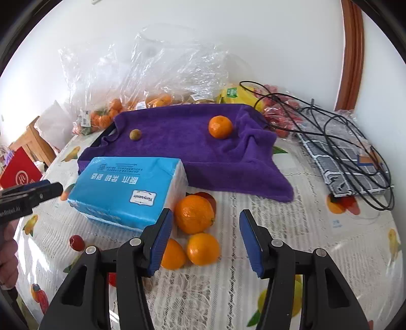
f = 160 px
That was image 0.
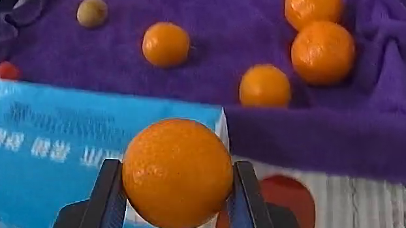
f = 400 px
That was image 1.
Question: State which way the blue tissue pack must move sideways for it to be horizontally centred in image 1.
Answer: right

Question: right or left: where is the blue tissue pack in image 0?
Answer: left

